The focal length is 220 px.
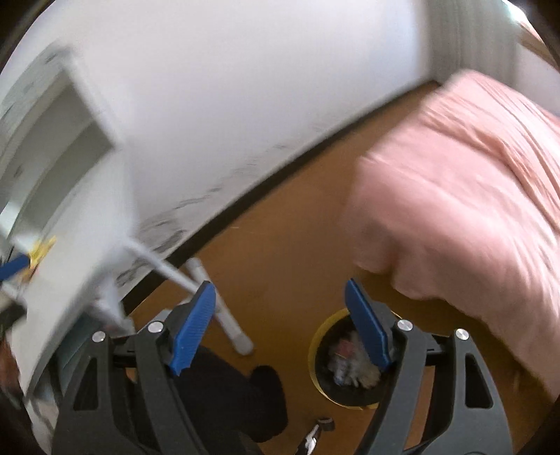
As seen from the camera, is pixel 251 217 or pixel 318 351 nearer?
pixel 318 351

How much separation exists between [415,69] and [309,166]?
5.290 feet

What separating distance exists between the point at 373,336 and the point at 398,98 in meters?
2.049

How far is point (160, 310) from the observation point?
2.800ft

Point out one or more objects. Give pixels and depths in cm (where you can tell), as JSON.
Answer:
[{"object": "bed", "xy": [472, 210]}, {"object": "yellow-rimmed bin", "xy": [316, 354], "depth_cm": 42.2}, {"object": "floor", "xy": [292, 315], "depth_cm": 70.8}]

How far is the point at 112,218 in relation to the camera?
18.0 cm

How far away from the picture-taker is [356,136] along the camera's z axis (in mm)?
1217

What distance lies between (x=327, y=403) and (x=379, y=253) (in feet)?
1.622

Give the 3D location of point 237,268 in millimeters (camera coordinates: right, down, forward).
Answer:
(-185, 163, 881)

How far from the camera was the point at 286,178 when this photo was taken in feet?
3.649

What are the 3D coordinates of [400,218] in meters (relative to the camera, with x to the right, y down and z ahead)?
(0.222, -0.021, 0.360)

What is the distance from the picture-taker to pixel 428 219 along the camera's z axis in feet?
1.053

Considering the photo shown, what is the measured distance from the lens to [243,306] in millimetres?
774

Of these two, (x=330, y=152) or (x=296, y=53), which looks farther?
(x=330, y=152)

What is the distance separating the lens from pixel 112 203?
202 millimetres

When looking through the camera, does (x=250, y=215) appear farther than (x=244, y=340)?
Yes

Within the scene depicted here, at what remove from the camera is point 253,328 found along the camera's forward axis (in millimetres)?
713

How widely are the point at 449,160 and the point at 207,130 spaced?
0.804 meters
